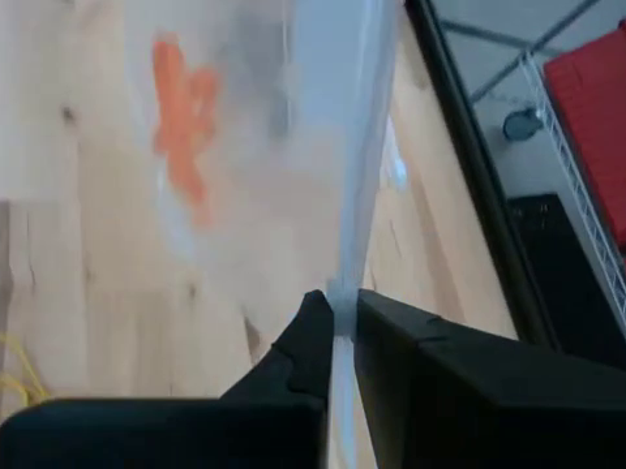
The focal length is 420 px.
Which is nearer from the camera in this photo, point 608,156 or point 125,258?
point 125,258

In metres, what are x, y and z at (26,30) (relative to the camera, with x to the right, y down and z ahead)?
(-0.183, -0.130, 0.259)

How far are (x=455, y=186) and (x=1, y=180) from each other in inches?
13.31

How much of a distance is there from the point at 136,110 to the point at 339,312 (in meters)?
0.24

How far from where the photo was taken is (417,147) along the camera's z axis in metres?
0.38

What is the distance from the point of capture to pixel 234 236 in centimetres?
26.7

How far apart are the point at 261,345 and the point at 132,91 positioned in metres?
0.19

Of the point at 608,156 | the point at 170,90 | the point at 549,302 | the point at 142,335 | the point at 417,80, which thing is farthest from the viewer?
the point at 608,156

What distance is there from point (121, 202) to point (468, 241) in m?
0.27

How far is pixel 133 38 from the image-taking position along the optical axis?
0.955ft

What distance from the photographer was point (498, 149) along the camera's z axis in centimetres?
165.9

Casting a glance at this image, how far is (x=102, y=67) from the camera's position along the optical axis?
27.2cm

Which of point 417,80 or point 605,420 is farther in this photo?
point 417,80

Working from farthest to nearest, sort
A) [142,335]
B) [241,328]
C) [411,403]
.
1. [241,328]
2. [142,335]
3. [411,403]

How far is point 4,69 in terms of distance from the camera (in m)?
0.24

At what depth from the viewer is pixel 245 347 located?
247 millimetres

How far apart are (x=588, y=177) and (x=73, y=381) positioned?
125.9 cm

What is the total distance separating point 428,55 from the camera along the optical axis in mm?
427

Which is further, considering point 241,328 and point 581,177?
point 581,177

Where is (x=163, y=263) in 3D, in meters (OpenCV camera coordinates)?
(-0.088, 0.017, 0.244)

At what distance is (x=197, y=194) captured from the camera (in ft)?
0.88

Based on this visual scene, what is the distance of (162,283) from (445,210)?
241mm

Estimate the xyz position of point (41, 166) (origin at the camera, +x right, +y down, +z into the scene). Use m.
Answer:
(-0.156, -0.039, 0.233)
